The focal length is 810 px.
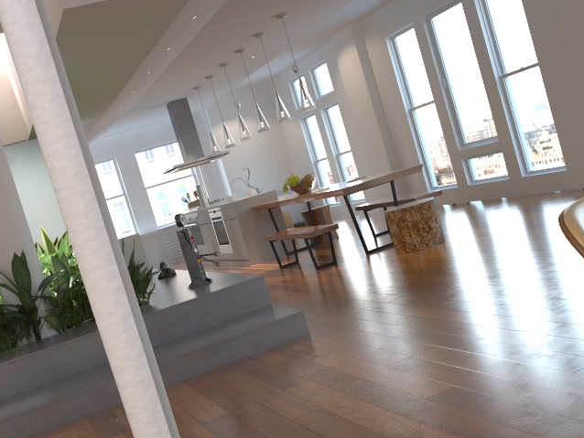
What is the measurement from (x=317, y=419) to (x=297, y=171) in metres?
11.9

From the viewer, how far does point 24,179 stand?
981 cm

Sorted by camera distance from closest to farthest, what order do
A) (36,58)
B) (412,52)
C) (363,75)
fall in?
(36,58), (412,52), (363,75)

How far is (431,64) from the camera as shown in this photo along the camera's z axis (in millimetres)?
10057

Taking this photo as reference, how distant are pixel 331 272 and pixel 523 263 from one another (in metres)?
2.50

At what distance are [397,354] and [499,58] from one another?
588 centimetres

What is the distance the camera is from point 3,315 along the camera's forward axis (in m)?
5.59

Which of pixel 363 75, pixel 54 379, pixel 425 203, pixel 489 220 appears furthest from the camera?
pixel 363 75

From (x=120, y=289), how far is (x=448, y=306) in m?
3.08

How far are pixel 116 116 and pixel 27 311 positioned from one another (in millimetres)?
6262

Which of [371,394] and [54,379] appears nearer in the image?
[371,394]

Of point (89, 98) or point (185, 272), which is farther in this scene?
point (89, 98)

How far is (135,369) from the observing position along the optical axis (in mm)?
1872

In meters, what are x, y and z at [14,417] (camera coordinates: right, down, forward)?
(-1.53, 1.09, 4.40)

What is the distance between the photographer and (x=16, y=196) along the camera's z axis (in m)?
5.71

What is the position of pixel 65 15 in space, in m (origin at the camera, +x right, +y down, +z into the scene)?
(-1.35, -1.21, 4.83)

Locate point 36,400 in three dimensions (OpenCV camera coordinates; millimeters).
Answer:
(-1476, 1046, 4619)

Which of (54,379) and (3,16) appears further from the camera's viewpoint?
(54,379)

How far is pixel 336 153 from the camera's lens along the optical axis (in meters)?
13.4

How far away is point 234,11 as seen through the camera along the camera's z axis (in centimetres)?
739

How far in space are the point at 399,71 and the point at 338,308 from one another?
19.8ft

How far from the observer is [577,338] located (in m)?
3.36

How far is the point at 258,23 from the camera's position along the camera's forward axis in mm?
8282
